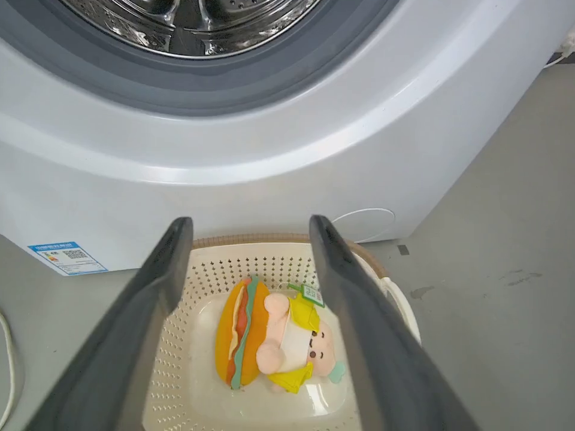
Tell me the distance between the camera and pixel x=442, y=216.
a: 116.8cm
b: 60.5cm

b

distance camera pixel x=0, y=352
a: 41.6cm
b: 90.6cm

a

depth check: pixel x=517, y=26 beyond pixel x=536, y=291?
a: No
b: Yes

a

Pixel x=499, y=257: how much farther than pixel x=279, y=83?
a: 30.5cm
b: 46.0cm

a

Does pixel x=468, y=267 lie beyond 100cm of the camera?
a: Yes
b: No

b

How far apart are pixel x=468, y=267 and pixel x=499, y=257 in real space, point to point?
a: 3.3cm
b: 0.8cm
c: 6.8cm
d: 1.6cm

c

